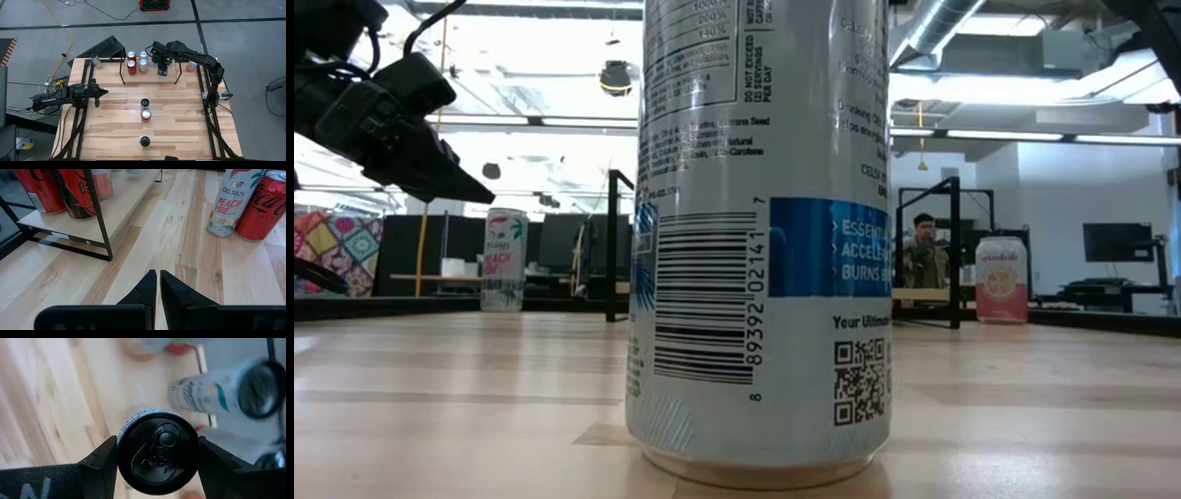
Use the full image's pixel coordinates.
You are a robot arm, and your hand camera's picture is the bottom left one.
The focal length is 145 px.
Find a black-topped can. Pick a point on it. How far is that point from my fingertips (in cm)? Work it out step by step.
Where the fingertips would meet: at (160, 444), depth ≈ 10.9 cm
Black-topped can: at (158, 455), depth ≈ 9.1 cm
Ahead = object depth - fingertip depth = 9.1 - 10.9 = -1.8 cm
Right of the fingertips ≈ -0.3 cm
Down from the fingertips ≈ 0.4 cm
Distance = √(ahead² + right² + down²) = √((-1.8)² + (-0.3)² + 0.4²) = 1.9 cm
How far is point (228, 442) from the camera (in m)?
0.175
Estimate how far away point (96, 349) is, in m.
0.236
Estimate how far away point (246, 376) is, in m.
0.123
